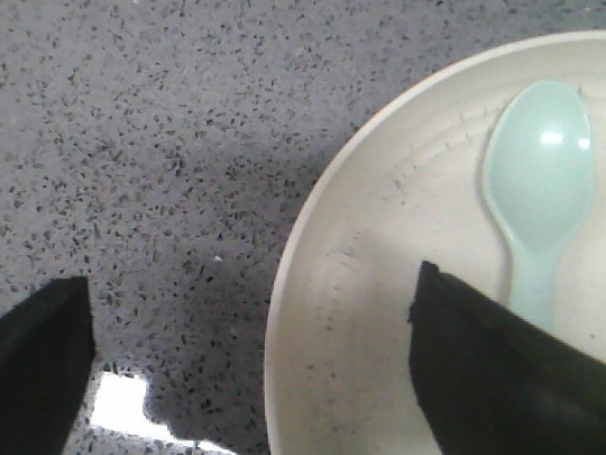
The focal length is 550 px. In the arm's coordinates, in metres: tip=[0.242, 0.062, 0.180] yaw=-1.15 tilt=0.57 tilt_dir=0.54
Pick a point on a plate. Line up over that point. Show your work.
Plate: at (395, 202)
Going straight down, the gripper lands at: (256, 328)
Error right in the picture ≈ 0.045 m
Error up in the picture ≈ 0.041 m
Picture right, in the arm's axes = (cos(yaw), sin(yaw)) = (cos(-1.15), sin(-1.15)) = (0.408, -0.913)
Picture up, in the arm's axes = (-sin(yaw), cos(yaw)) = (0.913, 0.408)
Move = error right × picture right + error up × picture up = 0.045 × (0.408, -0.913) + 0.041 × (0.913, 0.408) = (0.056, -0.024) m
Goal = tip + move = (0.242, 0.062) + (0.056, -0.024) = (0.298, 0.038) m
Distance to move = √(0.056² + (-0.024)²) = 0.061 m
Lined up to begin with (within 0.02 m)? 0.061 ≥ 0.02, so no
